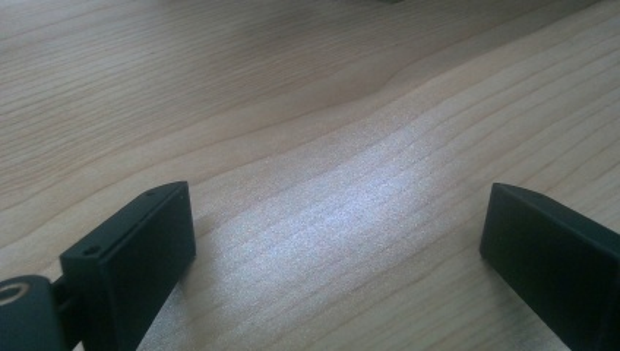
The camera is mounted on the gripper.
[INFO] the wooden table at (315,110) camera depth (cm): 17.2
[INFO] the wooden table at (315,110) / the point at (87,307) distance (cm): 13.4
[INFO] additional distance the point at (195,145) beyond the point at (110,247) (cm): 9.7
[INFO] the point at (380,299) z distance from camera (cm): 12.5
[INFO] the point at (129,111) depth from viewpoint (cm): 17.5
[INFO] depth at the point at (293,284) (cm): 12.8
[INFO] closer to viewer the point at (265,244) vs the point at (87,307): point at (87,307)
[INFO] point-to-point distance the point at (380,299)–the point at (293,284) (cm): 3.5
